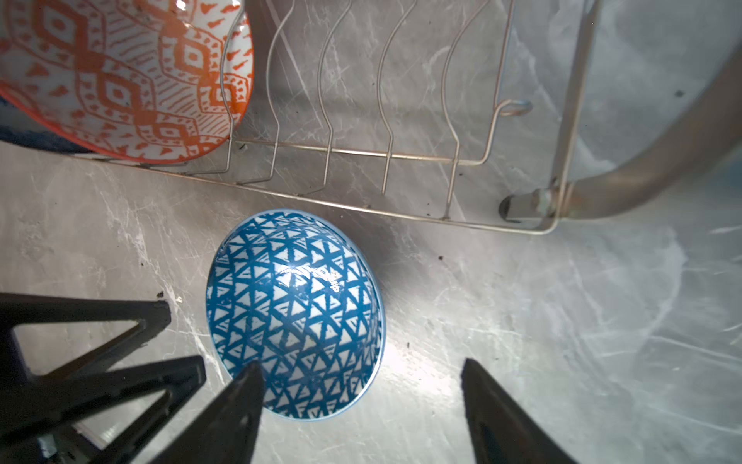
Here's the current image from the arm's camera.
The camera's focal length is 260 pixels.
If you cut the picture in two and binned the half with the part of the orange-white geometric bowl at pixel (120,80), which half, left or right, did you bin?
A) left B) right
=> A)
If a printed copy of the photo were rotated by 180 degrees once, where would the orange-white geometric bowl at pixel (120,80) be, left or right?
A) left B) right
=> B)
